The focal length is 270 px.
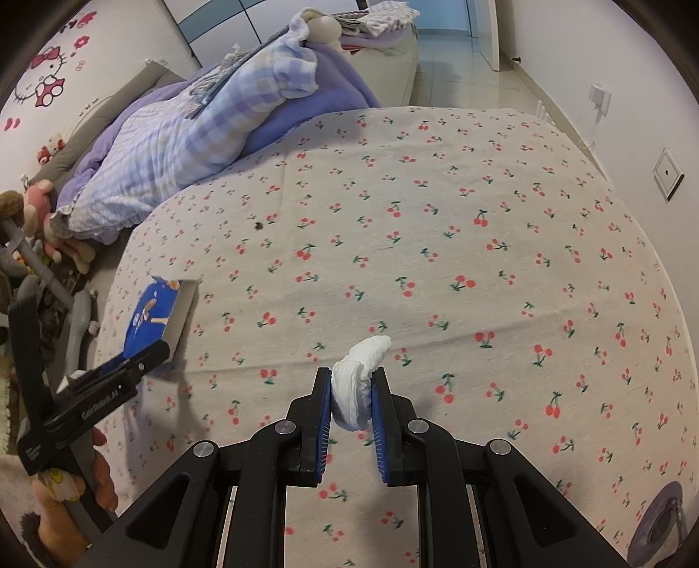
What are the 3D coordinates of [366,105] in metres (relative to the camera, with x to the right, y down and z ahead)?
(0.020, -0.277, 0.294)

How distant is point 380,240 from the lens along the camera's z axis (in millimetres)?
215

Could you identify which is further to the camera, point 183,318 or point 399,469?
point 183,318

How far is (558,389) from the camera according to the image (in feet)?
0.44

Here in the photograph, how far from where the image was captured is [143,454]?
18.1 cm

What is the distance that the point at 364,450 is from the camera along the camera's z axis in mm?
151

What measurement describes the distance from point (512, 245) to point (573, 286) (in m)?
0.06

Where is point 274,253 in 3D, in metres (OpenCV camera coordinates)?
(-0.070, -0.049, 0.233)

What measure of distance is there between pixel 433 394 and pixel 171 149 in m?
0.55

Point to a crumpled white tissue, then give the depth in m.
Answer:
[358,372], 0.115 m

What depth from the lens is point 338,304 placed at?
19.7cm

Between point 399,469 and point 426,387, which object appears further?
point 426,387

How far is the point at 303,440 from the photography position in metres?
0.07

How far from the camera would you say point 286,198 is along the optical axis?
263 millimetres

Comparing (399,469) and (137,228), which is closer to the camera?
(399,469)

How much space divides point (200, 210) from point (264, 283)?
0.20 m

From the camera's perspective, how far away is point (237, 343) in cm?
20.4

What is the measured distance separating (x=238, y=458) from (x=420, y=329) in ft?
0.45
